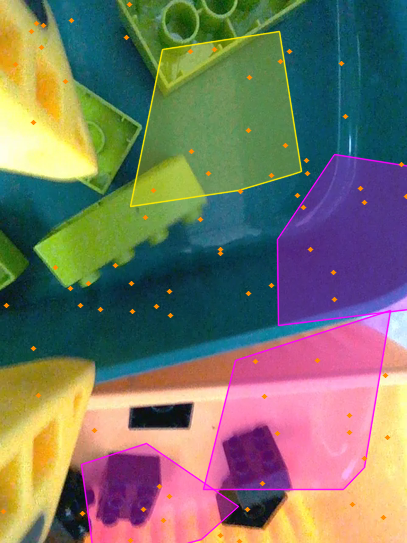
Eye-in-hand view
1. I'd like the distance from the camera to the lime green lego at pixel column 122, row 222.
approx. 124 mm
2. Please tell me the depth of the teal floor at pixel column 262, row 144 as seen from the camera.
approx. 153 mm
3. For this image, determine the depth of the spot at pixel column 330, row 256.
approx. 144 mm
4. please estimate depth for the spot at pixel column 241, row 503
approx. 187 mm
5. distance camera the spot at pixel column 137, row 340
approx. 117 mm
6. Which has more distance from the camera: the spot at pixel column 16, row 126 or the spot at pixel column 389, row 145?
the spot at pixel column 389, row 145
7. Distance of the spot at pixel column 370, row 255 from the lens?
approx. 132 mm
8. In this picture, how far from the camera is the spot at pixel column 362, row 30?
approx. 136 mm
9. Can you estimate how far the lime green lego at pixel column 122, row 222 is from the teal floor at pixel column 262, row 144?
approx. 76 mm
